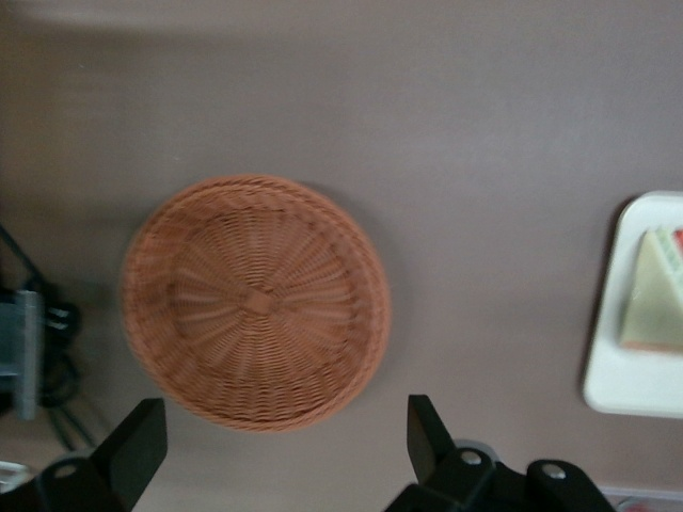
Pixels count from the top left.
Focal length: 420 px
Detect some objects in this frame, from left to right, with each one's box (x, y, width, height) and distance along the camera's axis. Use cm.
- brown wicker basket: [123, 175, 268, 256], 48.6 cm
- white plate: [584, 192, 99, 226], 50.2 cm

